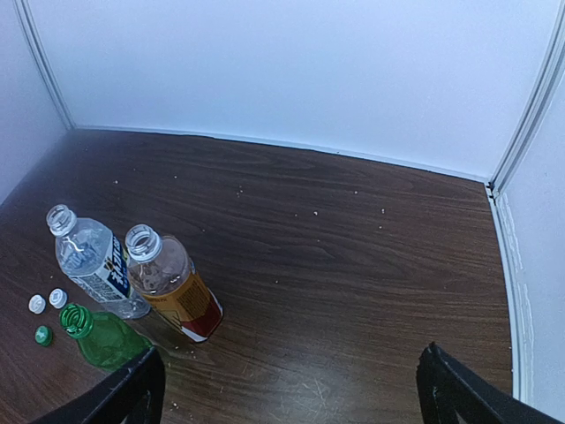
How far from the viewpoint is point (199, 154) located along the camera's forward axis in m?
0.60

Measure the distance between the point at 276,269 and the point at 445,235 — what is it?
0.915ft

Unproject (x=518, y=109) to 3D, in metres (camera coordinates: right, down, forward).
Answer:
(0.428, -0.187, 0.417)

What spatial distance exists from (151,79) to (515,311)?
83.1 cm

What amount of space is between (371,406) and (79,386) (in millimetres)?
379

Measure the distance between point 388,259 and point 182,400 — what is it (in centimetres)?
34.0

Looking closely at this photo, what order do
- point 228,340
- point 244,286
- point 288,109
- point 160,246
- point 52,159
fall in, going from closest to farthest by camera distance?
point 160,246 < point 228,340 < point 244,286 < point 288,109 < point 52,159

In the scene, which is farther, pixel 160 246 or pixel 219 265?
pixel 219 265

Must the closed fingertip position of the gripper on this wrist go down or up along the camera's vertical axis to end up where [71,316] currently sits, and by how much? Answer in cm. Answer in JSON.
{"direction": "down", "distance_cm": 4.1}

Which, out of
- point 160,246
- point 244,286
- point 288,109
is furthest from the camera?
point 288,109

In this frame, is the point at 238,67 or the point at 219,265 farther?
the point at 238,67

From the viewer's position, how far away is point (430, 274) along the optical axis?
1.310 ft

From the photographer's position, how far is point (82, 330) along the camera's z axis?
207 mm

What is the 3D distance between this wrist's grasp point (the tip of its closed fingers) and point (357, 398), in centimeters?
27.2

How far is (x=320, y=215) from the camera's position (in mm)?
481

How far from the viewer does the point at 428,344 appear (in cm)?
33.1

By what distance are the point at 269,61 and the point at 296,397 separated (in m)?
0.53

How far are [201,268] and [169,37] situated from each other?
0.46 meters

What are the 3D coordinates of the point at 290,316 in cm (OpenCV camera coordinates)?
(0.4, 13.7, 37.0)

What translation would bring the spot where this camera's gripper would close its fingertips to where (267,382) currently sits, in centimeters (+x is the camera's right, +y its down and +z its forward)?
(-2.4, 14.7, 22.1)

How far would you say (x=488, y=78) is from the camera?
0.40m

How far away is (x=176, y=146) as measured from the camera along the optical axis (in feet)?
2.04

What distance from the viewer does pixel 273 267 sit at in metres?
0.42

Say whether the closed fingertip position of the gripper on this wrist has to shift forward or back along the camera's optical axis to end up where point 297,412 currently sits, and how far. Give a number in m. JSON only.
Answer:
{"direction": "forward", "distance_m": 0.195}

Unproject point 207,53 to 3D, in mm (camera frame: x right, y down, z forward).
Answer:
(-156, -306, 518)

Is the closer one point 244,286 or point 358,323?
point 358,323

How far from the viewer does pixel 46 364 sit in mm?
302
